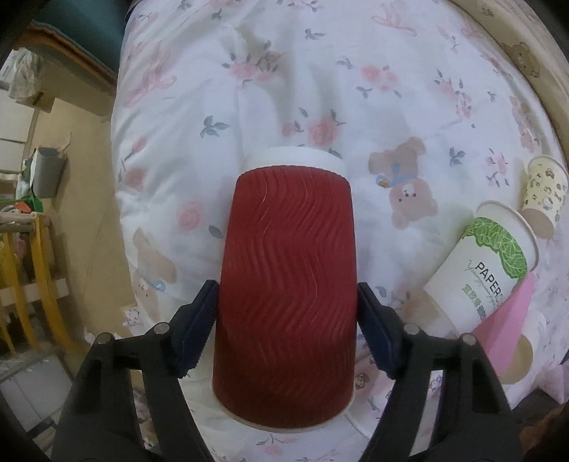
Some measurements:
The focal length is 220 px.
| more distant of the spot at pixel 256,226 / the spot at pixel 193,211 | spot at pixel 193,211 |
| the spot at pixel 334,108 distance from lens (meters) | 0.13 |
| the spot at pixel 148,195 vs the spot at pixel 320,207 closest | spot at pixel 320,207 |
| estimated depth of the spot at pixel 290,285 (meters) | 0.08 |
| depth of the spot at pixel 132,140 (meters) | 0.13 |
